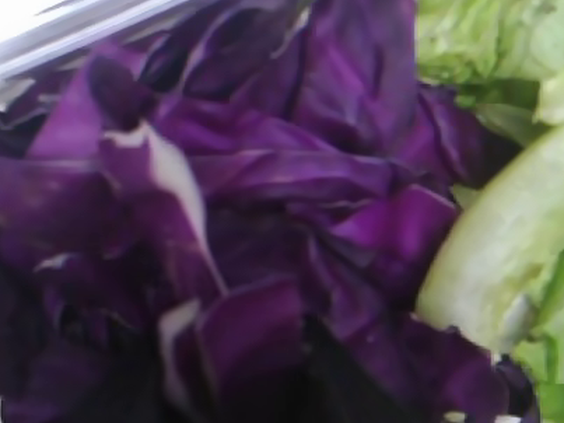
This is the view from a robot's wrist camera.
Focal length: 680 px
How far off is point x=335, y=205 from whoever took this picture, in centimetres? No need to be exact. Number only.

13

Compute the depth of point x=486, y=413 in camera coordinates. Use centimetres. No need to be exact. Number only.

14

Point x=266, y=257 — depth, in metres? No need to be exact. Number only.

0.13

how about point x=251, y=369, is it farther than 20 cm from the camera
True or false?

False.

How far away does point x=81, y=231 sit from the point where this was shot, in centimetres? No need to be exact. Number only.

11

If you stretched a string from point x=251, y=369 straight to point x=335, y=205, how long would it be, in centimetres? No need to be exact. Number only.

4

